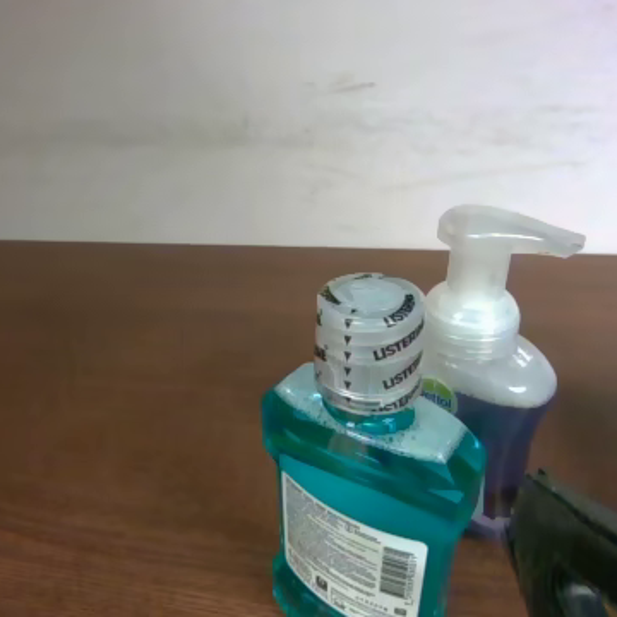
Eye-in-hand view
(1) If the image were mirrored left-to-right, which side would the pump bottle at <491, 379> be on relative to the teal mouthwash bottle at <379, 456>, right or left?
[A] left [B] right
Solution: [A] left
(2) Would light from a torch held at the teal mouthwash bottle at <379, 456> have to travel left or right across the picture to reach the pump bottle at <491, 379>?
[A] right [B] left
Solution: [A] right
